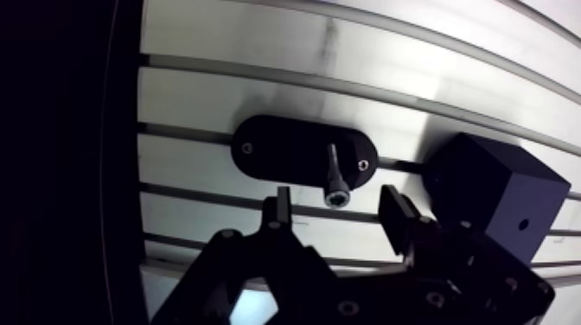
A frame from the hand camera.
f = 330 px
How much further from the camera does pixel <197, 207> appear to be than the dark blue block at <497, 200>? Tell me briefly. About 0.078 meters further away.
I'm trying to figure out if pixel <247, 311> or pixel <430, 66> is closer to the camera. Which? Tell me briefly. Pixel <430, 66> is closer to the camera.
camera to the black oval holder at <285, 154> distance pls
Tell me briefly. Maybe 0.222 meters.
